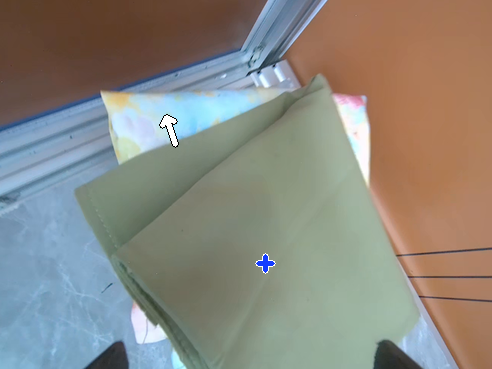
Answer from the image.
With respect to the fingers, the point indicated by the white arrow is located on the left.
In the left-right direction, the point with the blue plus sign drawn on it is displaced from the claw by 9 mm right.
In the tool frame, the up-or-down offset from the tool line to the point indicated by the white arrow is 64 mm up.
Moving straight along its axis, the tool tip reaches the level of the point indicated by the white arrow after 116 mm.
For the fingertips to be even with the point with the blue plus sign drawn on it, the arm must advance 59 mm.
